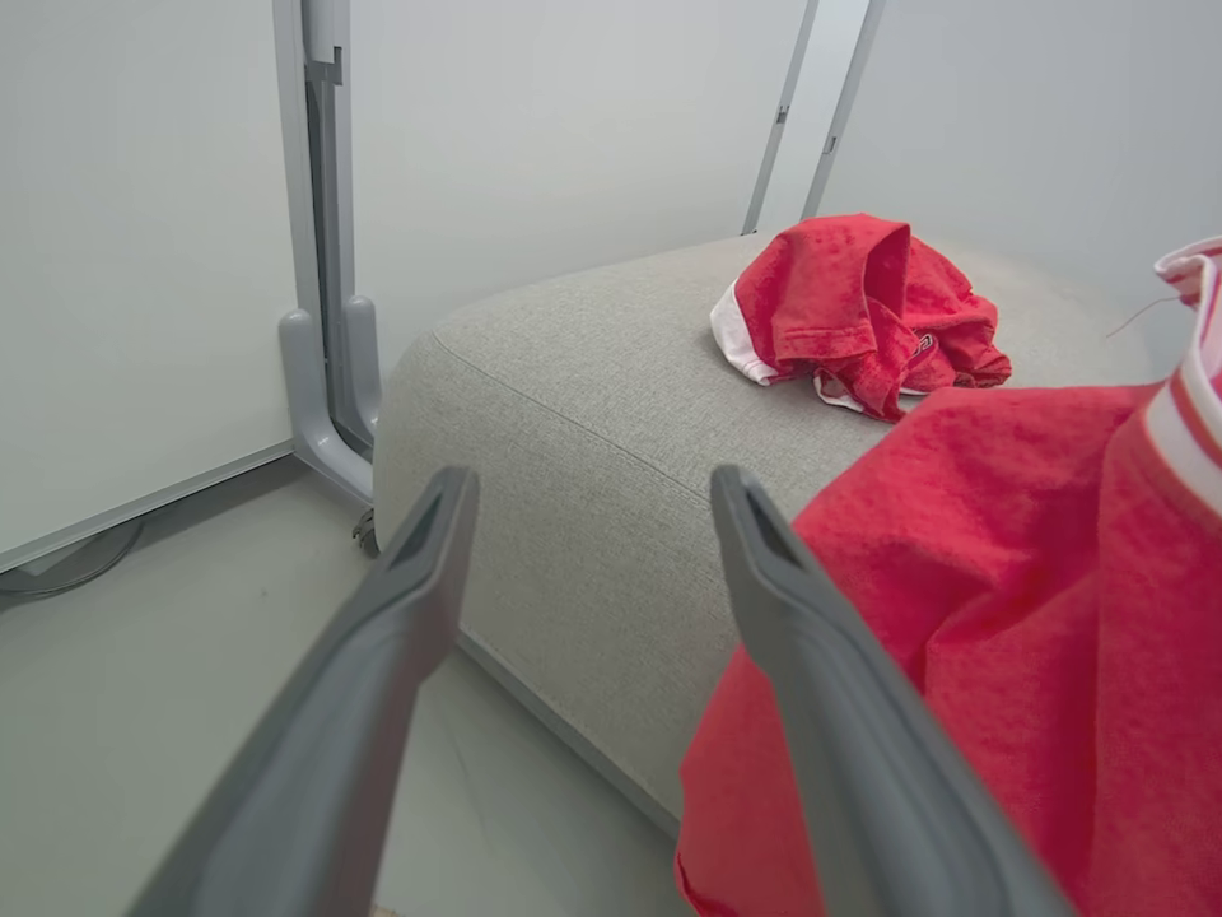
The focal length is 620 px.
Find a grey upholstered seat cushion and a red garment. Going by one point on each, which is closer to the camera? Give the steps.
Grey upholstered seat cushion: at (572, 390), depth ≈ 42.1 cm
Red garment: at (849, 307), depth ≈ 37.5 cm
Comparison: 37.5 < 42.1
Closer to the camera: red garment
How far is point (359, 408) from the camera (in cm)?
80.7
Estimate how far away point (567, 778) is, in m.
0.550
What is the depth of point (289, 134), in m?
0.599
